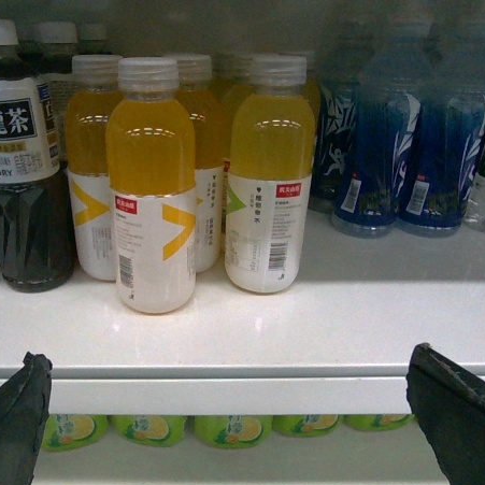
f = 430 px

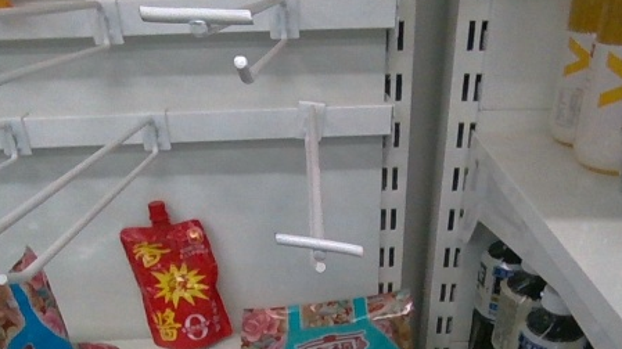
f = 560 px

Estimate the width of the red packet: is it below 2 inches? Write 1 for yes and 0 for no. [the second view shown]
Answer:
0
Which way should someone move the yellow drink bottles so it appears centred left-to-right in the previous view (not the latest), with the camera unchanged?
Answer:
Right
